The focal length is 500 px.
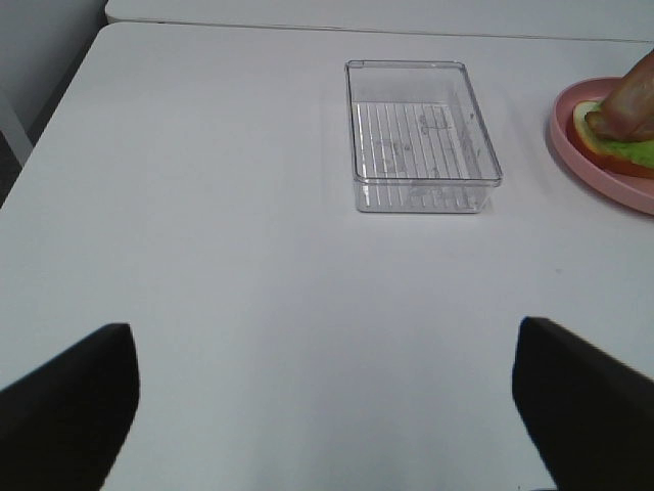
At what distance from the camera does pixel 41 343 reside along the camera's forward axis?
382mm

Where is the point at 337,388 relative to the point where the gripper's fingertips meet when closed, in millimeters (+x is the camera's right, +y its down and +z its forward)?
(9, 89, 247)

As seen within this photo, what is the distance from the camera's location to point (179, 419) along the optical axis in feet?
1.145

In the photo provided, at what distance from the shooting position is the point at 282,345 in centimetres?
38.8

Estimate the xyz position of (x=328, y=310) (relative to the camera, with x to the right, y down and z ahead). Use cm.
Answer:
(0.3, 7.1, 41.0)

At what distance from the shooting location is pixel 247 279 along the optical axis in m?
0.426

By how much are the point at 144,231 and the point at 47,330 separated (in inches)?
4.39

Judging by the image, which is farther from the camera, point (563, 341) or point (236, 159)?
point (236, 159)

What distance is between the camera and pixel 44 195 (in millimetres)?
478

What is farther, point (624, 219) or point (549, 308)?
point (624, 219)

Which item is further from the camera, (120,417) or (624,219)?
(624,219)

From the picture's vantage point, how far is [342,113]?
1.908ft

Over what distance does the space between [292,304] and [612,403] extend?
0.337 meters

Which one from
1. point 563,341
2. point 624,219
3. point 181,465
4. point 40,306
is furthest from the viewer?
point 624,219

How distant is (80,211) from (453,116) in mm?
406

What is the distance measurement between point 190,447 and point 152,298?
0.410 ft

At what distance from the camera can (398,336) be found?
15.65 inches

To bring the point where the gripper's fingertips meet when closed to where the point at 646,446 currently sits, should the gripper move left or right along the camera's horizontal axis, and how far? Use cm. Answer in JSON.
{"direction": "right", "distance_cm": 4.9}

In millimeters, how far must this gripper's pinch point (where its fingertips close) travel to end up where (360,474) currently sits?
249

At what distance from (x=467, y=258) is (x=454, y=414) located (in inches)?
5.68

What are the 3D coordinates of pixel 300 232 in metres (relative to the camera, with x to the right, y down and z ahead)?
(-0.022, 0.009, 0.463)

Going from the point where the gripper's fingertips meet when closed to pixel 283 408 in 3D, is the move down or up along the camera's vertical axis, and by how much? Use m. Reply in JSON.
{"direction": "down", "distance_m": 0.099}

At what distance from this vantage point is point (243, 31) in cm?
68.8

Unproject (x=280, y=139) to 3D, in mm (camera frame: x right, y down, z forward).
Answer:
(-48, -90, 546)

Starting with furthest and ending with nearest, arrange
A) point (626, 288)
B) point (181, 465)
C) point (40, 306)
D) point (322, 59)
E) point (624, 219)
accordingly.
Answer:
point (322, 59)
point (624, 219)
point (626, 288)
point (40, 306)
point (181, 465)

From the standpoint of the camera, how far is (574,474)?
97mm

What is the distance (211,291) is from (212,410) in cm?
9.9
